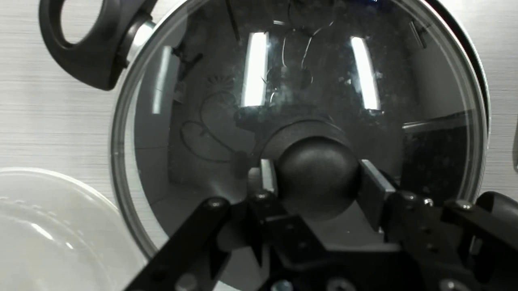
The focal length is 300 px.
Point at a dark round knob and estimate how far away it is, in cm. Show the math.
Pixel: (317, 164)
Endpoints: (316, 137), (319, 219)
Size in pixels = √((319 - 316)² + (219 - 137)²) = 82 px
Physical size ≈ 4.3 cm
Distance = focal length · physical size / size in pixels = 300 · 4.3 / 82 = 15.7 cm
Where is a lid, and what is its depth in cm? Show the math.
Pixel: (261, 75)
Endpoints: (112, 130), (485, 111)
Size in pixels = √((485 - 112)² + (130 - 111)²) = 373 px
Physical size ≈ 24.5 cm
Distance = focal length · physical size / size in pixels = 300 · 24.5 / 373 = 19.7 cm
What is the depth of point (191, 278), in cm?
8.3
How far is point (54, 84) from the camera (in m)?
0.296
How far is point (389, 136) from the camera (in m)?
0.197
